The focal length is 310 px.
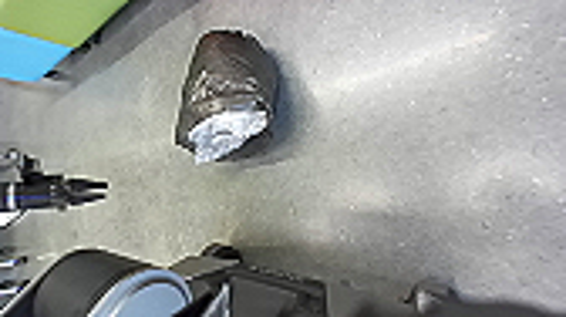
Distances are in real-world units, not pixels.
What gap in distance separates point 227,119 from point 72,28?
3.670 ft

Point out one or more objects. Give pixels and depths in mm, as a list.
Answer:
- trash bag (227,92): 713 mm

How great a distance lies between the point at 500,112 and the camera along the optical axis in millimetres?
585

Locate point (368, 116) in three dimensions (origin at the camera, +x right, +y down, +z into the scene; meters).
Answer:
(0.208, -0.101, 0.731)

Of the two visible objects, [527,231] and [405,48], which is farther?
[405,48]

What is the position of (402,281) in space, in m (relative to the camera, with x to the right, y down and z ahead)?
(0.264, 0.270, 0.665)

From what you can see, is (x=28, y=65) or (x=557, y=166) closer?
(x=557, y=166)

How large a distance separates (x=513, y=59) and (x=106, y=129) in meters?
1.596

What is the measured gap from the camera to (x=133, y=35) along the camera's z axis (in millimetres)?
1386

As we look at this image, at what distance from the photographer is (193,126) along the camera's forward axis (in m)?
0.770

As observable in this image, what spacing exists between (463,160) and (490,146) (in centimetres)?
5.2

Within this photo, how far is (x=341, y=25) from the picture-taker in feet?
2.562

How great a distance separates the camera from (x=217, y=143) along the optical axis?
890 millimetres

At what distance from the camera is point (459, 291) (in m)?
0.602

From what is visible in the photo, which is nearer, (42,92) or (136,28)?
(136,28)

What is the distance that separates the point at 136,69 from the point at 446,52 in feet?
4.057

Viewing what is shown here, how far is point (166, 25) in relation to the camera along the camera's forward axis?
1.237 m

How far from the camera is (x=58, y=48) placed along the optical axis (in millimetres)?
1499
